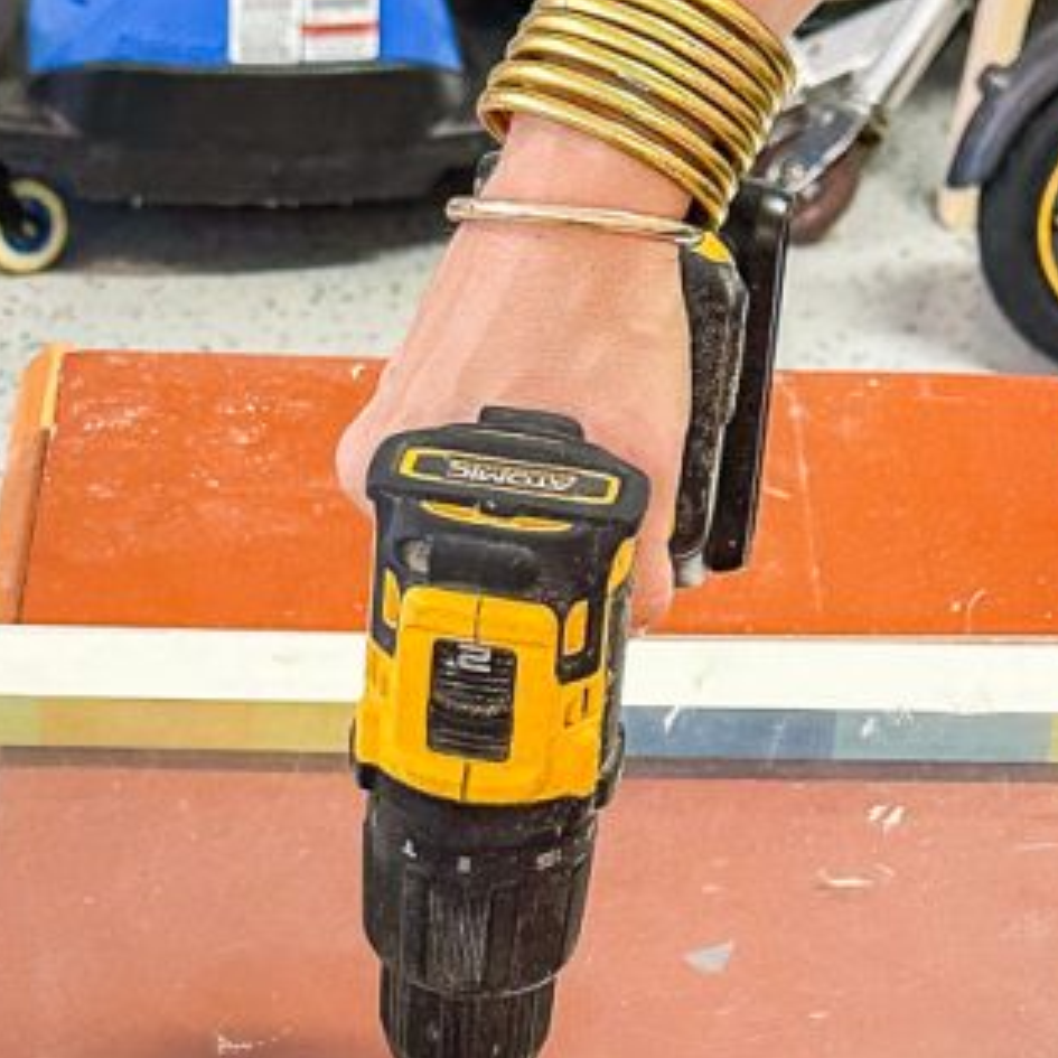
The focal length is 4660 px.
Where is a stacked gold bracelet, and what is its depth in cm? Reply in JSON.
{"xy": [646, 72], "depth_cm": 116.5}
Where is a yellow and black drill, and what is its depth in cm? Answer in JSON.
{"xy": [518, 686], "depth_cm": 107.2}
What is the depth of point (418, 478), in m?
1.074
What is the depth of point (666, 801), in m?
1.422
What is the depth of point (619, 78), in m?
1.166
